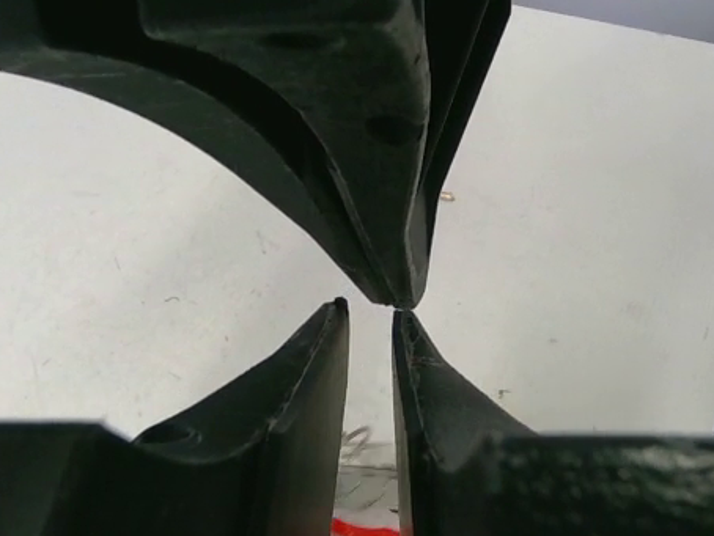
Question: From where this photo was taken, how far away is the spot at pixel (705,192) in millimeters?
Answer: 424 mm

Question: Please report the distance between the lens and the spot at pixel (458,360). [millimeters]
Answer: 356 mm

Question: Please report the distance between the lens and the spot at pixel (197,115). [millimeters]
Answer: 92 mm

Question: how far away is the spot at pixel (711,348) from the camera in this shot
[millimeters]
Answer: 345 mm

Question: Is the spot at pixel (5,266) more than 200 mm from where the picture was taken? (yes/no)
Answer: Yes

Question: Tell me how far into the scene the spot at pixel (606,363) sits, measured from the camera. [millimeters]
Answer: 346 mm

Question: Let me check the distance from the spot at pixel (5,266) to the spot at pixel (606,363). [millimeters]
Answer: 401 mm

Question: Looking at this photo, what's the depth of the spot at pixel (560,236) in millimeters?
Answer: 409 mm

